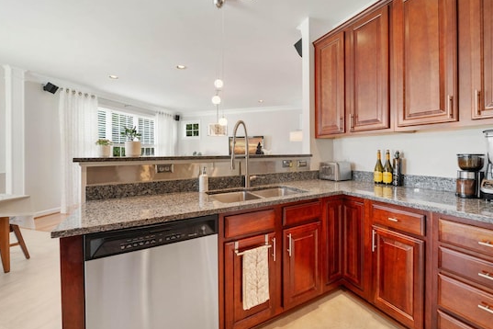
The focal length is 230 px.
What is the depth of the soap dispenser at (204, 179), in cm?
178.0
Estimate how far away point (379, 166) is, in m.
2.150
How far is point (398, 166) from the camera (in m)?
2.029
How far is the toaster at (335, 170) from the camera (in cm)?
235.5
